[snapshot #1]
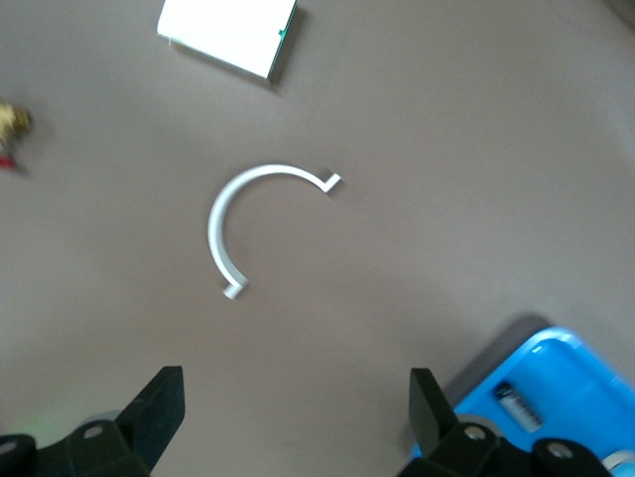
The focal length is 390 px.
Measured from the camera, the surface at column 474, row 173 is 0.465 m away.
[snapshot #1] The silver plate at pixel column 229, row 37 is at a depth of 0.412 m.
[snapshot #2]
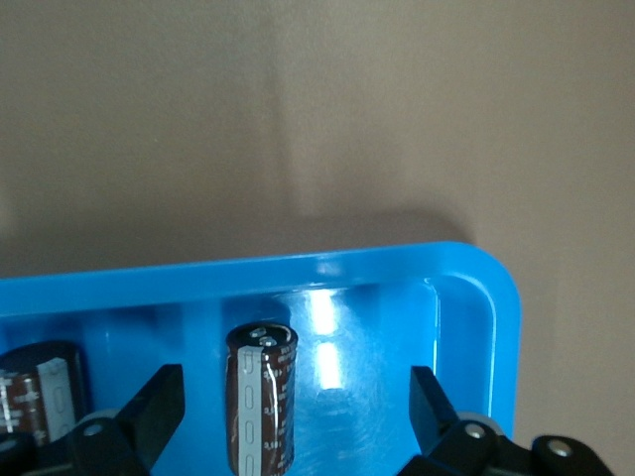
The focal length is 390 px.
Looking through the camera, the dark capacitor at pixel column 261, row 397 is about 0.151 m away.
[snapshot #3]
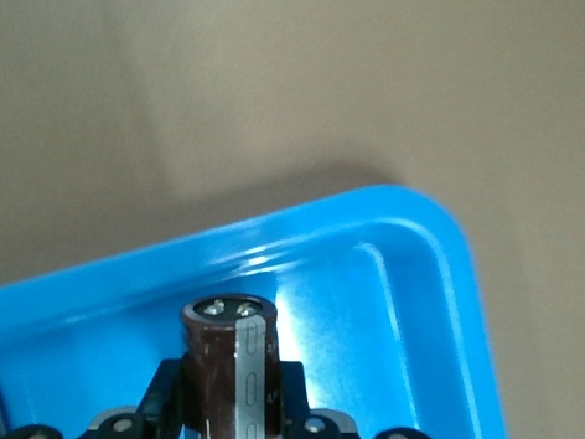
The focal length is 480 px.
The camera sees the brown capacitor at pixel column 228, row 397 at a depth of 0.137 m.
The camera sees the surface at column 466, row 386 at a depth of 0.190 m.
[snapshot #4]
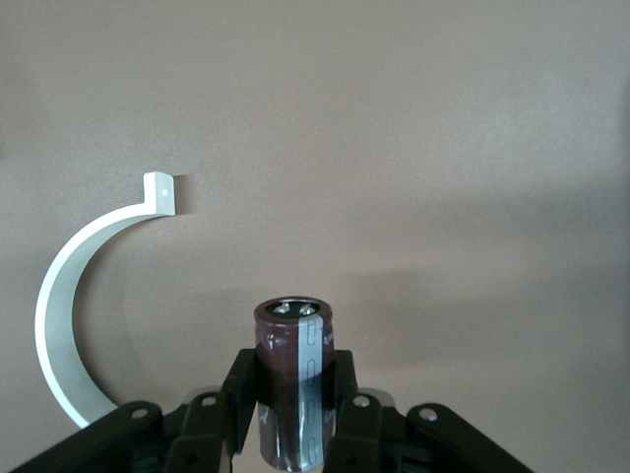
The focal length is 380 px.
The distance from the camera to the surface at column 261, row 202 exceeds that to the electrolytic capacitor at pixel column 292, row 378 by 0.112 m.
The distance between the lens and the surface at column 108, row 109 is 0.244 m.
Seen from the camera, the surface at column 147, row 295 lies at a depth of 0.255 m.
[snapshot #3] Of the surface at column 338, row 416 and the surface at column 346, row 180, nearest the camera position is the surface at column 338, row 416.
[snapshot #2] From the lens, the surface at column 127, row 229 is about 0.162 m away.
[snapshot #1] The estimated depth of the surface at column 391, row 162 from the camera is 0.466 m.
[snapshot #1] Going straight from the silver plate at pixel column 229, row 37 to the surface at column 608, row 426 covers 0.680 m.
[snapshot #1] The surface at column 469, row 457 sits 0.094 m from the camera.
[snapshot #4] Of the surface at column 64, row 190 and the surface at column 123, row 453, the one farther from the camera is the surface at column 64, row 190.
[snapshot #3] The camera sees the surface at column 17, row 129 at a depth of 0.174 m.
